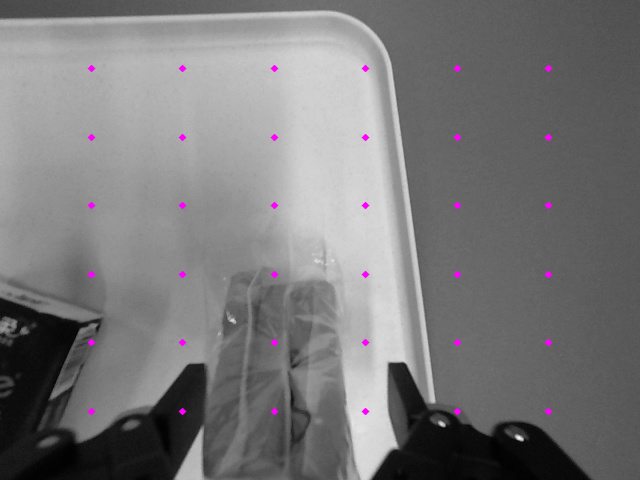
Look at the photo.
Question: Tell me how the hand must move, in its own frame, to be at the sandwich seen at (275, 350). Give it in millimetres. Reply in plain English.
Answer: Estimate: 8 millimeters left, 14 millimeters up and 12 millimeters back.

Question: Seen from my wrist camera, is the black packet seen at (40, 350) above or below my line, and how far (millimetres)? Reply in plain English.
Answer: Jog 6 millimeters up.

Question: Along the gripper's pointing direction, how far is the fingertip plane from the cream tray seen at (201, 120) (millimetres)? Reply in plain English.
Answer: Around 66 millimeters to go.

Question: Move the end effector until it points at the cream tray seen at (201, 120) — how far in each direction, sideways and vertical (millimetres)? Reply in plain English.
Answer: I'd say 57 millimeters left and 110 millimeters up.

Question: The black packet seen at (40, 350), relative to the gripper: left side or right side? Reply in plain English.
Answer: The black packet seen at (40, 350)? left.

